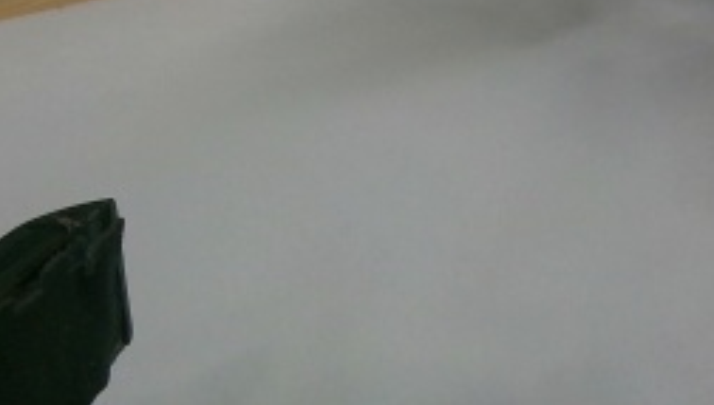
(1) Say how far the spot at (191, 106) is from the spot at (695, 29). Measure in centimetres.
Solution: 27.8
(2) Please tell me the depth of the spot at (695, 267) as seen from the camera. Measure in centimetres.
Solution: 21.2
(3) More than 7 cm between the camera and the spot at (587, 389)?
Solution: Yes.
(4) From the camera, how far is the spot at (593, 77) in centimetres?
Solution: 30.5
